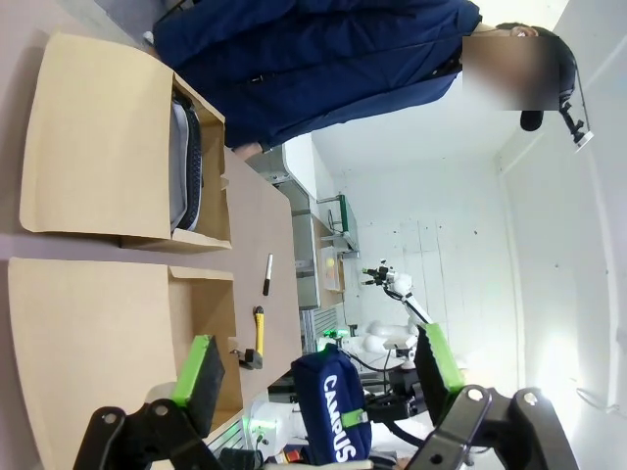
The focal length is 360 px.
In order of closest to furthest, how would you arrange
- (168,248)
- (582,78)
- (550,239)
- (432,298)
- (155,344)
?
1. (155,344)
2. (168,248)
3. (582,78)
4. (550,239)
5. (432,298)

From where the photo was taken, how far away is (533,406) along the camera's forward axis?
7.5 cm

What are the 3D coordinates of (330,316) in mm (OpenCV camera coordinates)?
(128, 567, 2589)

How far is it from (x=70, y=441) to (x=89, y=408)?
4.1 cm

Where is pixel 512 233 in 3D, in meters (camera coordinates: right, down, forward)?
(2.137, -0.072, 3.399)

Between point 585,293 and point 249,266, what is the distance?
102.28 inches

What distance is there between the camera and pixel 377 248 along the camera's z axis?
12.276 feet

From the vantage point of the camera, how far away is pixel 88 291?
0.295m

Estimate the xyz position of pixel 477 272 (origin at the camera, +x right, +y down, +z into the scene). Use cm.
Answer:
(174.2, 34.4, 348.9)

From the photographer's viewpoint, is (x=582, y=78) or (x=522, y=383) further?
(x=522, y=383)

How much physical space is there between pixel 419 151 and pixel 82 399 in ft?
11.886

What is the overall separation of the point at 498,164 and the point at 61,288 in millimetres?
4115

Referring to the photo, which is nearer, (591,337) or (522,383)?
(591,337)

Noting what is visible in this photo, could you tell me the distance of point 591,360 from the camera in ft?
6.511

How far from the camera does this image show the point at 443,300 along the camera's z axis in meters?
3.538

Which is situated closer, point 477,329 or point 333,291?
point 333,291

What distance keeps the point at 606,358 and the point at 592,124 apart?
1675mm

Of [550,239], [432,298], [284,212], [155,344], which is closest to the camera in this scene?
[155,344]

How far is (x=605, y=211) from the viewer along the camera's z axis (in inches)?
73.29

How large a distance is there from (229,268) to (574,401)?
9.704 ft

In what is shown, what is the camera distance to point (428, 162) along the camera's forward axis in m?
3.668

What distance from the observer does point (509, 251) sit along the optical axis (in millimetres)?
3434

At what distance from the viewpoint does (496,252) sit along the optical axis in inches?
136.73
